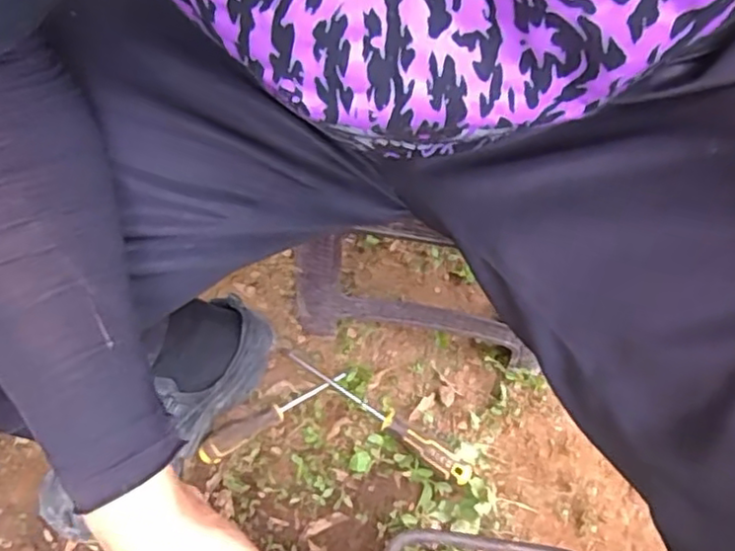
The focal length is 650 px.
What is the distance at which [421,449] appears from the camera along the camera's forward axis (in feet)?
2.308

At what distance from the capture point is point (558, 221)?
367mm

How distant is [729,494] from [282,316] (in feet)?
1.842

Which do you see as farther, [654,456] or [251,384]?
[251,384]

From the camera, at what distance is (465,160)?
392mm

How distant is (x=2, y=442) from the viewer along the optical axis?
2.375 ft

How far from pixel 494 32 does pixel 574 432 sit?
0.581 meters

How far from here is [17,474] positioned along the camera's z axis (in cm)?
71.5

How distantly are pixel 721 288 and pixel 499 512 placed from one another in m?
0.459

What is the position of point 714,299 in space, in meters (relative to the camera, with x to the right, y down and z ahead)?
(0.165, 0.011, 0.313)

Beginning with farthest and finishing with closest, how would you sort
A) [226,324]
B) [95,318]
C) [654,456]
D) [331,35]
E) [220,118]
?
[226,324], [220,118], [654,456], [95,318], [331,35]

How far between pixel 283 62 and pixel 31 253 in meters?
0.142

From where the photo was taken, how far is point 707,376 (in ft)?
1.016

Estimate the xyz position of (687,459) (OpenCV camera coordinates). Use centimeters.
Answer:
(15.6, 9.0, 32.2)

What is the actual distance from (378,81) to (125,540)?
23.7cm

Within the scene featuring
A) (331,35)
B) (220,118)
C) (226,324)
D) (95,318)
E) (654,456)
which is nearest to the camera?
(331,35)

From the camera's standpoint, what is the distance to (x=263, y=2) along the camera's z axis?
248 mm

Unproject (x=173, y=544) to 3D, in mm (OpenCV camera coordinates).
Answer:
(-91, 126, 304)

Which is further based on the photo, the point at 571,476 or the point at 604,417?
the point at 571,476

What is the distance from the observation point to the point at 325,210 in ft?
1.471

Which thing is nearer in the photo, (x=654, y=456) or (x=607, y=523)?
(x=654, y=456)

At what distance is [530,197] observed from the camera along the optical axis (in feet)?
1.229

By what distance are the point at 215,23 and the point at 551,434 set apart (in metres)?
0.617
